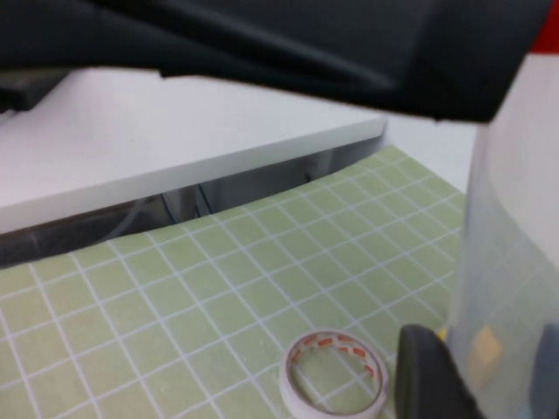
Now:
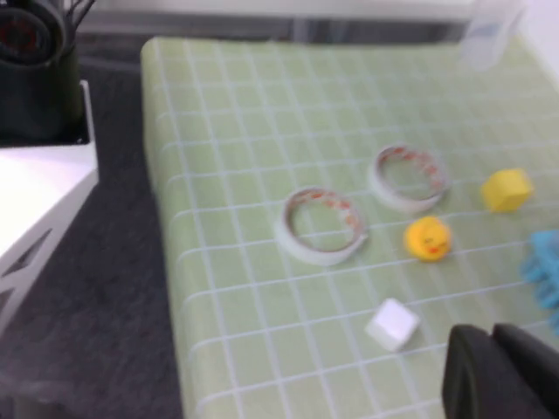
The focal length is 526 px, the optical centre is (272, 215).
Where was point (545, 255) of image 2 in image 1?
out of view
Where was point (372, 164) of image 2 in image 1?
[283, 376]
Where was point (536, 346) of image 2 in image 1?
on the gripper
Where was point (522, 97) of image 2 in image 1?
[424, 214]
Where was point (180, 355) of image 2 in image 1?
out of view
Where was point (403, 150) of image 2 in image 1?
[315, 338]
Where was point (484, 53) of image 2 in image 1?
[364, 176]
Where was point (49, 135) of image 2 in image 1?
out of view
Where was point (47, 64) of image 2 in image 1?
out of view
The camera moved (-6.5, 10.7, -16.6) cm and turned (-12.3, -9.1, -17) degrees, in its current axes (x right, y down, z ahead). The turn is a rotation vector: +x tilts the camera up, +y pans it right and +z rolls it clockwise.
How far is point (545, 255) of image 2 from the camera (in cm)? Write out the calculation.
Same point in image 1: out of view, so can't triangulate
Depth by eye ≈ 55.8 cm
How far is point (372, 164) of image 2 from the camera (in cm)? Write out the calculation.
Same point in image 1: (283, 376)
Lens distortion: small
Corrected for the turn = (283, 376) rotated by (12.3, 9.1, 17) degrees = (334, 269)
Shift in y = 269 - 164 = 105 px
Pixels from centre = 269 - 215 = 54 px
Depth = (focal length × move down - pixels from centre × move ahead) / shift = (526 × 10.7 - 54 × (-16.6)) / 105 = (5628.2 - (-896.4)) / 105 = 6524.6 / 105 = 62.1 cm
